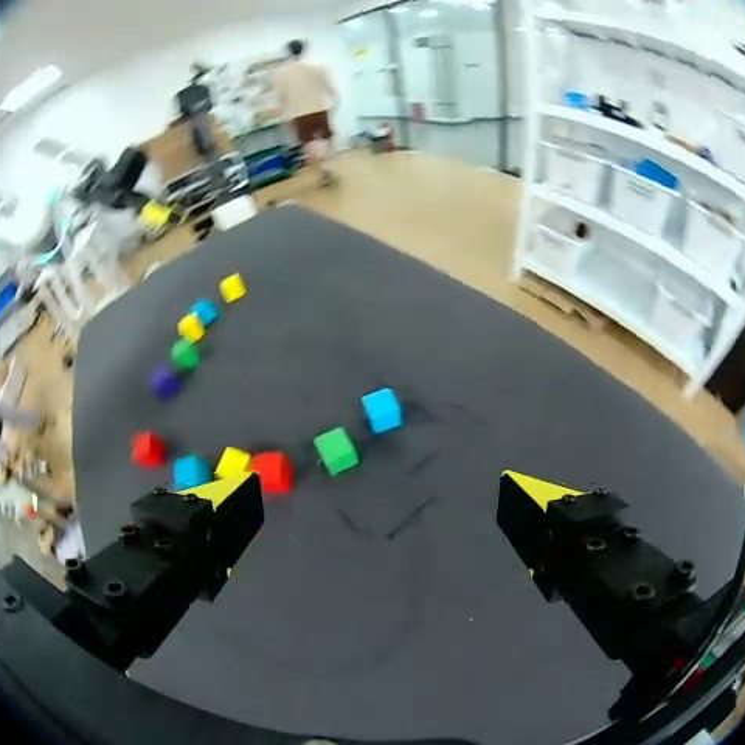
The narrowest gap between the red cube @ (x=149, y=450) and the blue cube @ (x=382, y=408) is 25.7 cm.
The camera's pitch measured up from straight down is 40 deg.
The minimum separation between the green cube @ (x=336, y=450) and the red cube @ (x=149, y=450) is 20.7 cm.
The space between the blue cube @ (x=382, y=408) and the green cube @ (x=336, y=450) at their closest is 2.7 cm.
